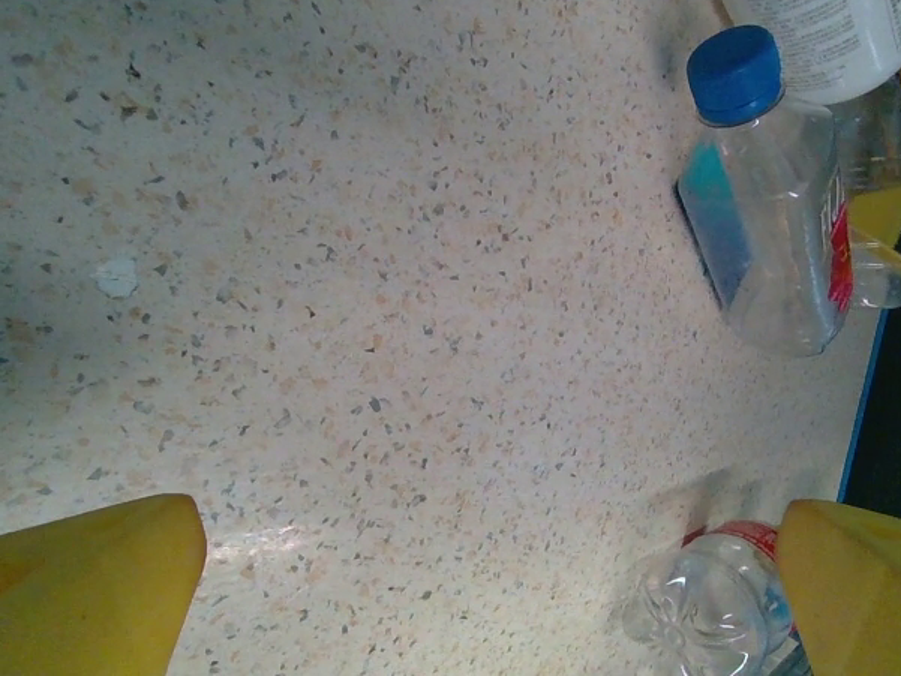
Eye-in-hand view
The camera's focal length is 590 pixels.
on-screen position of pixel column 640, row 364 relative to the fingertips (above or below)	Above.
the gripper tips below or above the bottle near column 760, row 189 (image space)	Below.
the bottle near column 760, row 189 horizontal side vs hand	Right.
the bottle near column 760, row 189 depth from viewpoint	224 mm.
